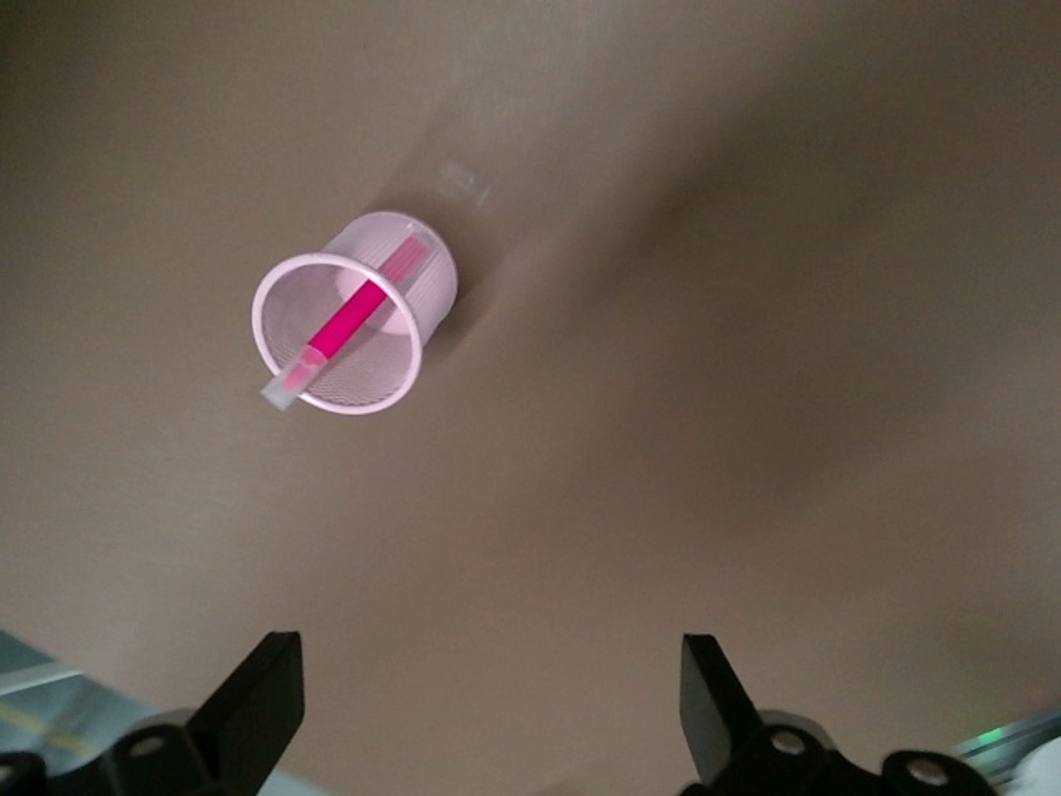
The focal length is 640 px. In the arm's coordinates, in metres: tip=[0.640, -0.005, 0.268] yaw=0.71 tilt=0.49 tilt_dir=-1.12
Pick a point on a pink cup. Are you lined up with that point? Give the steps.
Pink cup: pixel (433, 291)
Where the gripper would land: (577, 271)
Gap right in the picture ~ -0.070 m
Gap up in the picture ~ 0.013 m, after correcting for the viewing angle (in raw pixels, the point is below the landing spot)
Picture right, in the arm's axes = (cos(yaw), sin(yaw)) = (cos(0.71), sin(0.71)) = (0.758, 0.652)
Picture up, in the arm's axes = (-sin(yaw), cos(yaw)) = (-0.652, 0.758)
Move = gap right * picture right + gap up * picture up = -0.070 * (0.758, 0.652) + 0.013 * (-0.652, 0.758) = (-0.062, -0.036) m
Goal = tip + move = (0.640, -0.005) + (-0.062, -0.036) = (0.578, -0.041) m
Distance to move = sqrt((-0.062)**2 + (-0.036)**2) = 0.072 m
Lined up (within 0.02 m)? 0.072 >= 0.02, so no
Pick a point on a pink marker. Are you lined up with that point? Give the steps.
Pink marker: pixel (347, 319)
Where the gripper would land: (577, 271)
Gap right in the picture ~ -0.114 m
Gap up in the picture ~ 0.002 m
Picture right, in the arm's axes = (cos(yaw), sin(yaw)) = (cos(0.71), sin(0.71)) = (0.758, 0.652)
Picture up, in the arm's axes = (-sin(yaw), cos(yaw)) = (-0.652, 0.758)
Move = gap right * picture right + gap up * picture up = -0.114 * (0.758, 0.652) + 0.002 * (-0.652, 0.758) = (-0.088, -0.073) m
Goal = tip + move = (0.640, -0.005) + (-0.088, -0.073) = (0.552, -0.078) m
Distance to move = sqrt((-0.088)**2 + (-0.073)**2) = 0.114 m
Lined up (within 0.02 m)? 0.114 >= 0.02, so no
